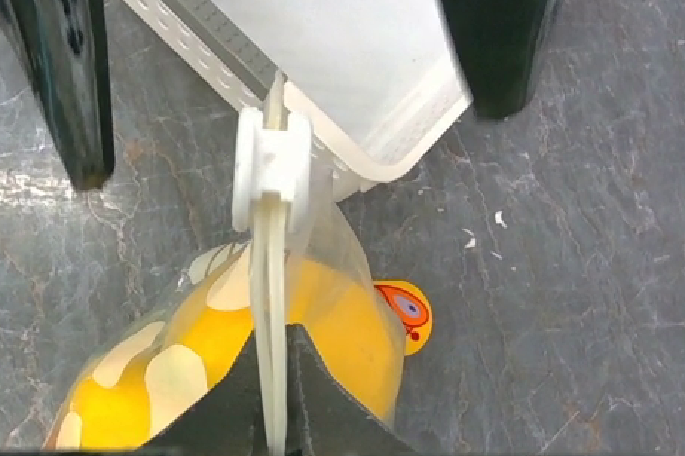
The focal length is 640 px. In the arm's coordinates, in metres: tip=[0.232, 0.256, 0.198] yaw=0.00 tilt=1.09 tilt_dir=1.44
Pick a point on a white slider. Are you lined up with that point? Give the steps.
White slider: at (271, 165)
Spot straight below the gripper: (195, 364)
Gap right in the picture ≈ -0.015 m (measured parallel to the ground, though from here the point appears right of the landing spot)
Gap up in the picture ≈ 0.021 m
Picture right, in the arm's axes = (cos(yaw), sin(yaw)) = (cos(0.00), sin(0.00)) = (1.000, 0.000)
Picture up, in the arm's axes = (-sin(yaw), cos(yaw)) = (0.000, 1.000)
Move = gap right * picture right + gap up * picture up = -0.015 * (1.000, 0.000) + 0.021 * (0.000, 1.000) = (-0.015, 0.021) m
New position = tip + move = (0.232, 0.256) + (-0.015, 0.021) = (0.217, 0.277) m
Distance to move = sqrt((-0.015)^2 + 0.021^2) = 0.026 m
Lined up (within 0.02 m)? 0.026 >= 0.02, so no
